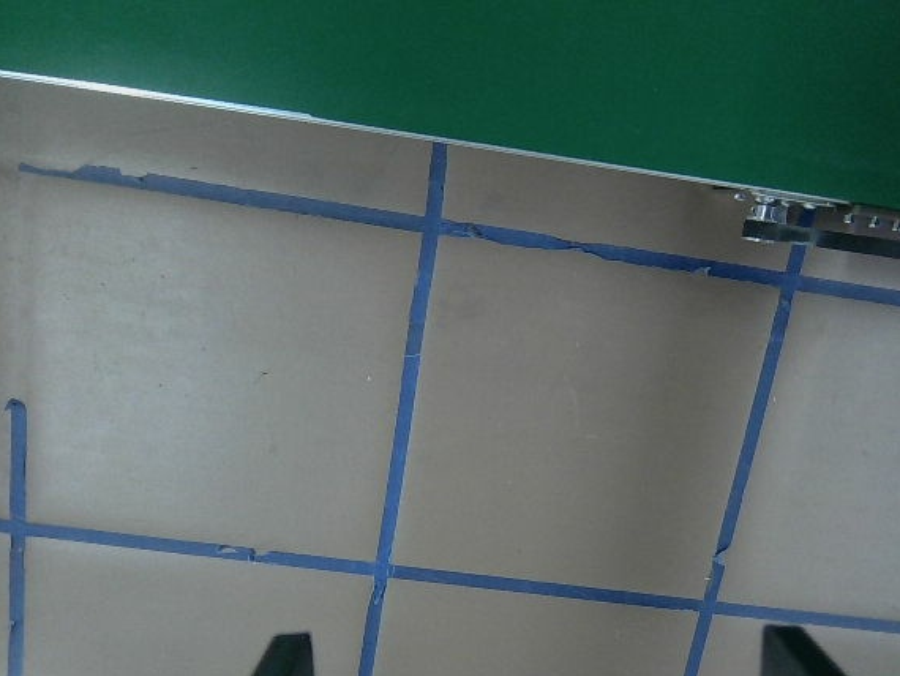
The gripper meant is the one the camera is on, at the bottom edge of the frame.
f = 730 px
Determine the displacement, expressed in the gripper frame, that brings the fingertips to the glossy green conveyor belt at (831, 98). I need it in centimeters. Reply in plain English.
17.4 centimeters to the right, 18.5 centimeters up and 24.2 centimeters forward, relative to the hand.
